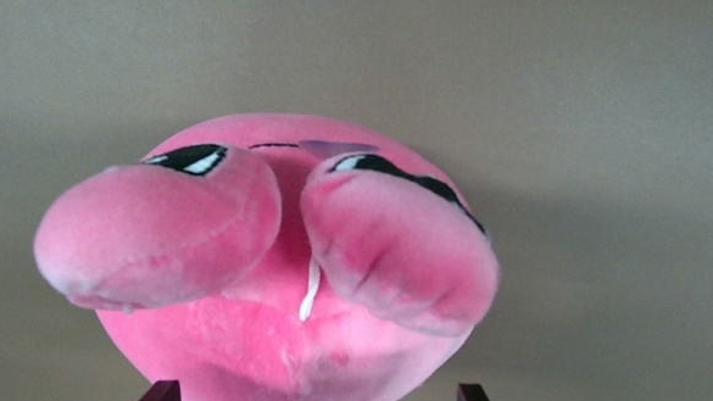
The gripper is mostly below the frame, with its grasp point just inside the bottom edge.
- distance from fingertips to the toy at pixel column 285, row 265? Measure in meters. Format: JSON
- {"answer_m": 0.053}
